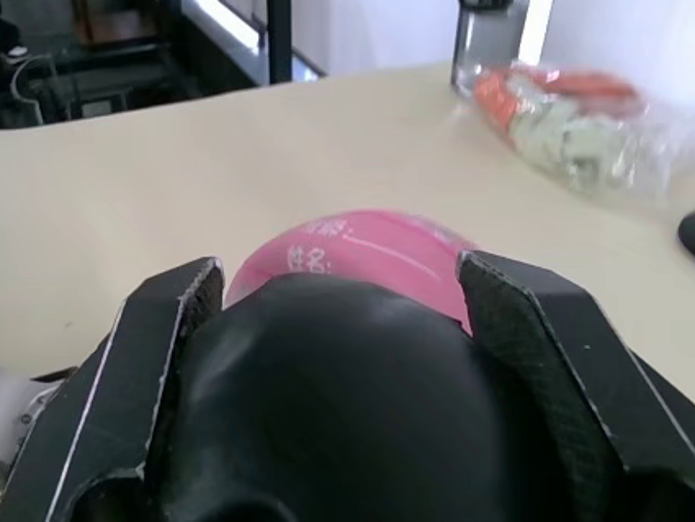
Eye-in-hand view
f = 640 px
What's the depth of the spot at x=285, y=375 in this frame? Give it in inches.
Around 2.5 in

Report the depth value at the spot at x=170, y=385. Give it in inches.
Around 2.6 in

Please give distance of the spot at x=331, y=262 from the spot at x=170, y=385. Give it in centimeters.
Around 25.7 cm

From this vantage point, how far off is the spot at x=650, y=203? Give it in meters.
Around 0.666 m

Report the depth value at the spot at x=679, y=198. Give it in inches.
Around 27.1 in

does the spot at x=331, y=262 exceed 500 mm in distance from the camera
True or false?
False

